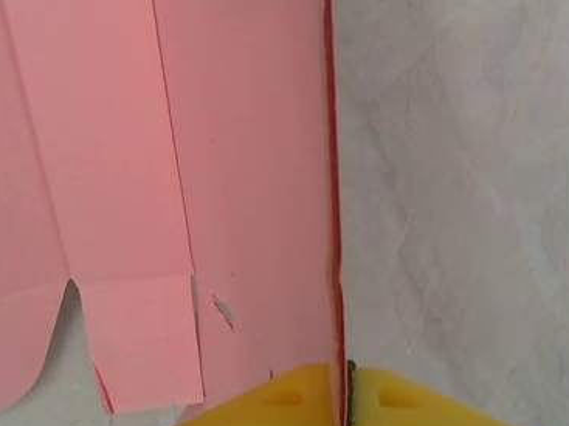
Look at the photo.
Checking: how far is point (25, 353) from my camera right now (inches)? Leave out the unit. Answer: 8.4
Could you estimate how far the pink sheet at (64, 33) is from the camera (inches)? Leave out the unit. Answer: 8.2
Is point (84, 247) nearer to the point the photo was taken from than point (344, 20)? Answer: Yes
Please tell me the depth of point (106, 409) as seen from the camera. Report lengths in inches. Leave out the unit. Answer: 8.9
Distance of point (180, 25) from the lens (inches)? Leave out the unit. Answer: 8.8
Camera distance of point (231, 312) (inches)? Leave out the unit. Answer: 9.4
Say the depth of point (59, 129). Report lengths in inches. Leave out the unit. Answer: 8.2
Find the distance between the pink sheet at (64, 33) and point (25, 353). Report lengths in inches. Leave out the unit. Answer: 4.3
